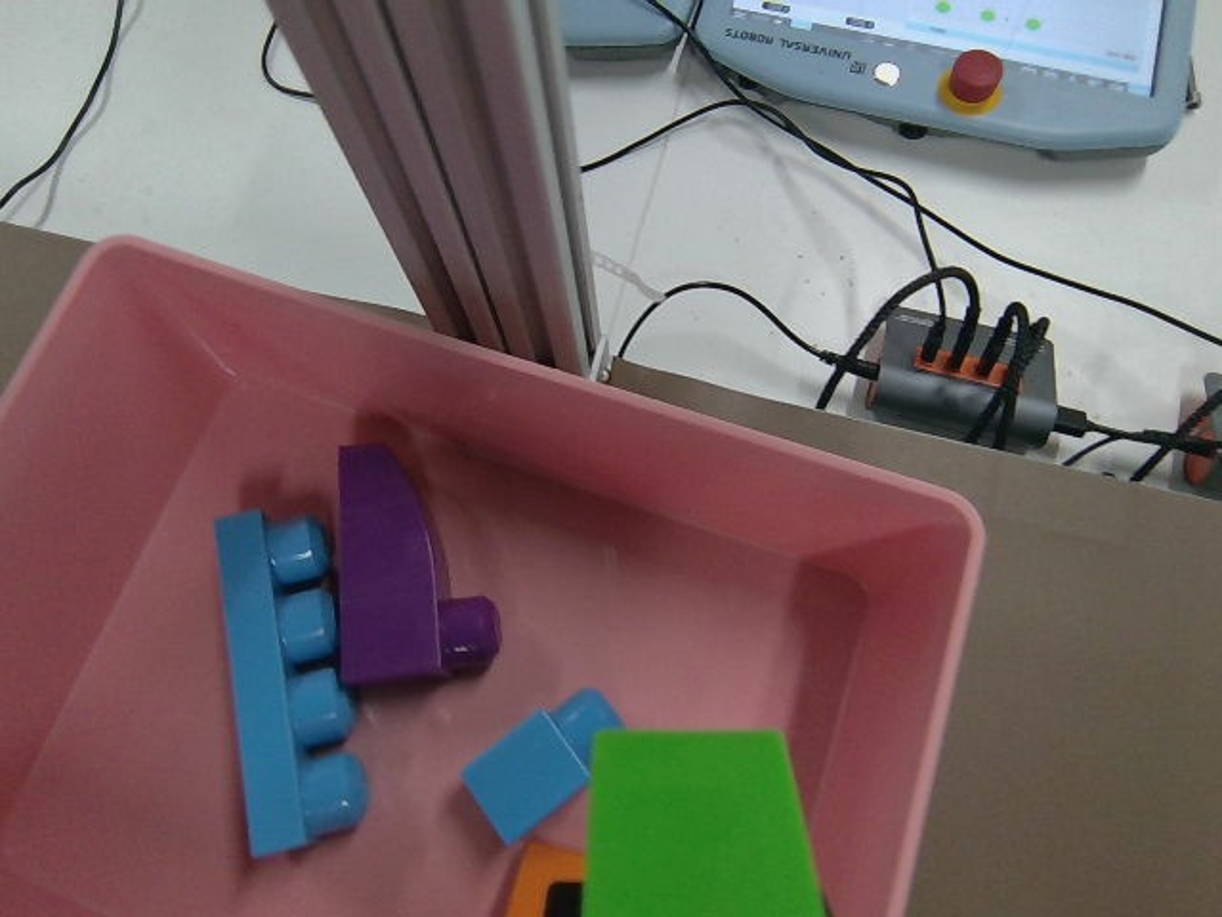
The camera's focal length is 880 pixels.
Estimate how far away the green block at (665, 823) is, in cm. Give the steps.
True size ≈ 2.6 cm
Endpoints: (590, 823), (804, 823)
Size in the image = 804 - 590 = 214 px
Depth = focal length · true size / size in the image = 880 · 2.6 / 214 = 10.7 cm
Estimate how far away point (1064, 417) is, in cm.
47.3
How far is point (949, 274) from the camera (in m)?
0.418
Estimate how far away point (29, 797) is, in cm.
35.4
